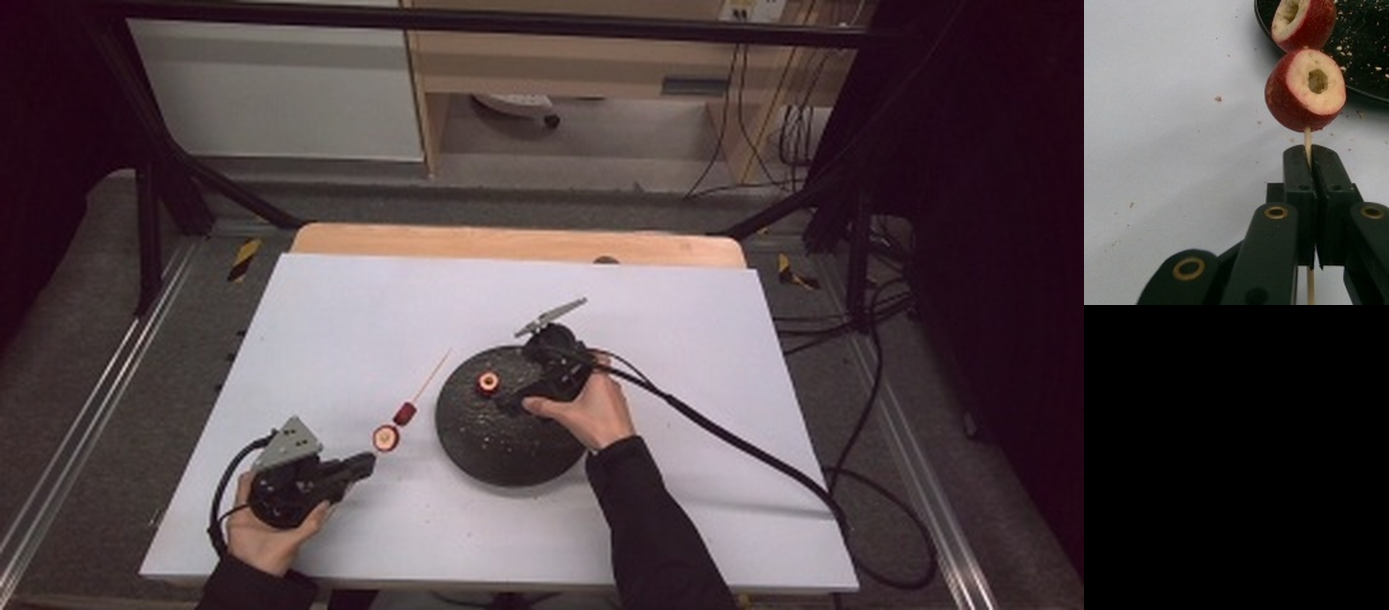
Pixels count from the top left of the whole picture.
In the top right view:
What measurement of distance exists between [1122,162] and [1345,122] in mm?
136

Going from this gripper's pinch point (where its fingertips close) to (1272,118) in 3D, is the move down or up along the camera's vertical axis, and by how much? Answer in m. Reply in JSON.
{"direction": "up", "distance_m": 0.029}

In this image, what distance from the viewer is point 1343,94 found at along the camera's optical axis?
84 mm

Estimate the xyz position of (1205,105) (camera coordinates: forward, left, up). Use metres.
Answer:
(0.181, 0.019, 0.030)

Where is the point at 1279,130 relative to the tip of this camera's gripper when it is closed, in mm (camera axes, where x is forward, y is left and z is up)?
(61, 1, 21)

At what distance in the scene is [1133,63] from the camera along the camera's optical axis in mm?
203

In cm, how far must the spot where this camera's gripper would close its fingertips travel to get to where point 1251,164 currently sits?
4.9

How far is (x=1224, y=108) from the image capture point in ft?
0.592

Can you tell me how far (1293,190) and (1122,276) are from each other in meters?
0.088

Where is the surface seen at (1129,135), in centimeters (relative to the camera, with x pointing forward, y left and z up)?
(16.7, 5.9, 1.0)

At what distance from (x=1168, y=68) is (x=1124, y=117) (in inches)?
2.01

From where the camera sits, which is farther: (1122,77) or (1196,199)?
(1122,77)

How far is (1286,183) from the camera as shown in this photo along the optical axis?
79mm

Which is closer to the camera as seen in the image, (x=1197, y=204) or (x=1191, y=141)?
(x=1197, y=204)

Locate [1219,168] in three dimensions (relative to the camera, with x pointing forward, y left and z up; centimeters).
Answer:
(15.4, 0.9, -0.9)

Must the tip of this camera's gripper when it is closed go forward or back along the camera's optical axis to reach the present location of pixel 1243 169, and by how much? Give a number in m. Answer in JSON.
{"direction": "forward", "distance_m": 0.044}

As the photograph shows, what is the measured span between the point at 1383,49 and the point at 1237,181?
172mm

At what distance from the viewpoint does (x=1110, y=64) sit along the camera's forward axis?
0.202 m

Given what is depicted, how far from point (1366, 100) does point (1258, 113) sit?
0.082 metres

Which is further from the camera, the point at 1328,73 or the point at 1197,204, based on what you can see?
the point at 1197,204

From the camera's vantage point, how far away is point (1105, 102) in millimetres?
181

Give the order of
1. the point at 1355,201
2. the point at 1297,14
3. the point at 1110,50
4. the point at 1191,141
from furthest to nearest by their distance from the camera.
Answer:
the point at 1110,50 → the point at 1191,141 → the point at 1297,14 → the point at 1355,201

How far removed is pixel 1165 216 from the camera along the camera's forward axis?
0.138 metres

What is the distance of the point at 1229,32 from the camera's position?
0.231m

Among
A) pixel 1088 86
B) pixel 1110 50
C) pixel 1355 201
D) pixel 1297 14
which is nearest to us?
pixel 1355 201

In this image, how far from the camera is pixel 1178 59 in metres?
0.208

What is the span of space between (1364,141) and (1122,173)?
0.464ft
